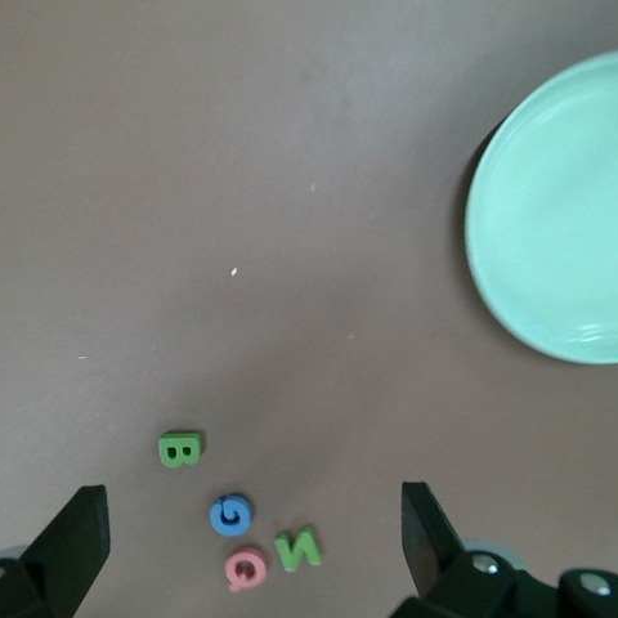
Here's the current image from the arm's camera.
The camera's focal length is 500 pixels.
Which way must you shift to be aligned with the mint plate located at <594, 206>: left or right? right
need the TCP aimed at the mint plate located at <594, 206>, camera frame up or down? up
